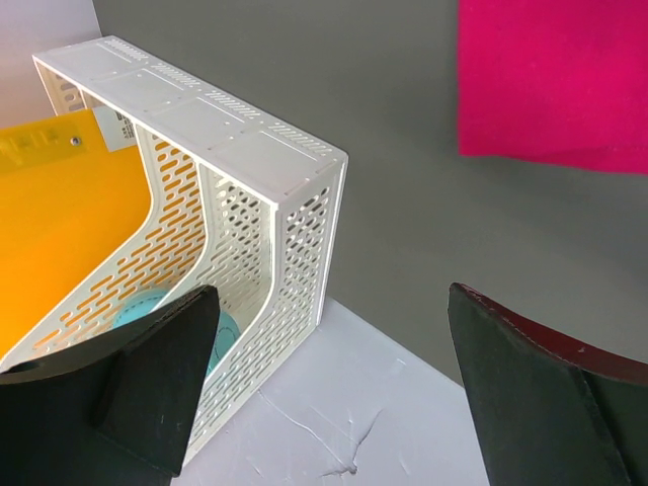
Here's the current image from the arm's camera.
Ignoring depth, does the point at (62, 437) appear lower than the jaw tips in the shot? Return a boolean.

true

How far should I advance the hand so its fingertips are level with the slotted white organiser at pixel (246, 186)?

approx. 0.133m

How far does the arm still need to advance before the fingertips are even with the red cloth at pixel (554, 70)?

approx. 0.118m

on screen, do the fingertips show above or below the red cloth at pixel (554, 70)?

below

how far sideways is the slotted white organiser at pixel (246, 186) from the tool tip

0.062m left

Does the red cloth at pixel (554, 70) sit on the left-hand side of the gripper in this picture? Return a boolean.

false

